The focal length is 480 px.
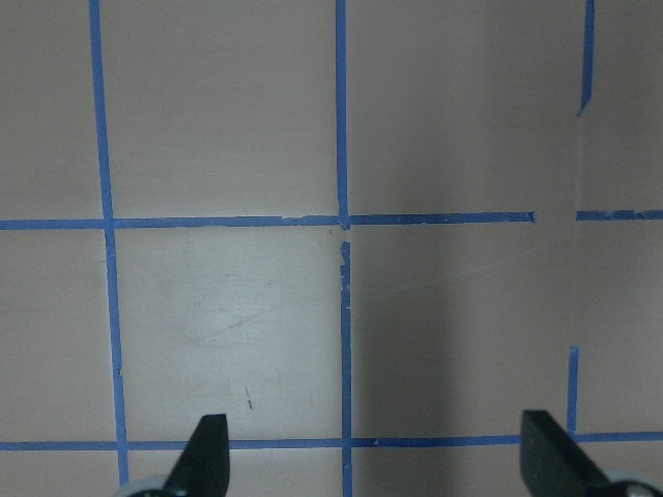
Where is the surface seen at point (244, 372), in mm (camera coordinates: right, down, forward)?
(-94, 128, 504)

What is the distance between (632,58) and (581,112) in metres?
0.070

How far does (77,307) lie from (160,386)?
11.9cm

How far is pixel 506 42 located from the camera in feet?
1.532

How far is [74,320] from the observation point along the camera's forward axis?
19.56 inches

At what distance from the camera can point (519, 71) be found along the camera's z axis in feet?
1.542

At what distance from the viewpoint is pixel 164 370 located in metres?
0.503

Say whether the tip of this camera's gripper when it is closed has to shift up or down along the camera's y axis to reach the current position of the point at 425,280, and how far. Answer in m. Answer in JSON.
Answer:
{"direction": "up", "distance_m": 0.027}

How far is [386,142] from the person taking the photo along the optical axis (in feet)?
1.567

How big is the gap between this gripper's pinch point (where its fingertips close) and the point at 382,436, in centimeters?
38.1

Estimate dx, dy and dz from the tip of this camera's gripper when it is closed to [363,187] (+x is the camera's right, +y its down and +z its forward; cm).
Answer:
(1.7, -12.0, 32.2)

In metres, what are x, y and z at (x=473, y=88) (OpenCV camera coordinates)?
(0.137, -0.159, 0.472)

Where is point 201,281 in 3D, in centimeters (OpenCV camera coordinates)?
(-13.6, 3.1, 49.3)

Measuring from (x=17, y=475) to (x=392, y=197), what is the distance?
50.0cm

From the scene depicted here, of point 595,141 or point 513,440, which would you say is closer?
point 595,141

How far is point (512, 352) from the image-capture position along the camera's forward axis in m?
0.502

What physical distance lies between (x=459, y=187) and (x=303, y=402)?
27.5 cm

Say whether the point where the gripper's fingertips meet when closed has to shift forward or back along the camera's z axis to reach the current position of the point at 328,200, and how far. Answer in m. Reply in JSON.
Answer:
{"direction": "forward", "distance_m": 0.324}

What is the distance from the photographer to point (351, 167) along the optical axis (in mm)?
480

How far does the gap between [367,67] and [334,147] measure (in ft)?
0.273

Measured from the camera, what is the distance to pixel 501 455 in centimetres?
51.5

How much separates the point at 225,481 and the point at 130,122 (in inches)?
16.57

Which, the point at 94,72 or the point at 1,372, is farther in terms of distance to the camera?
the point at 1,372

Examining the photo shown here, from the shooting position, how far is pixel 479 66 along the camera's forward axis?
1.540 feet
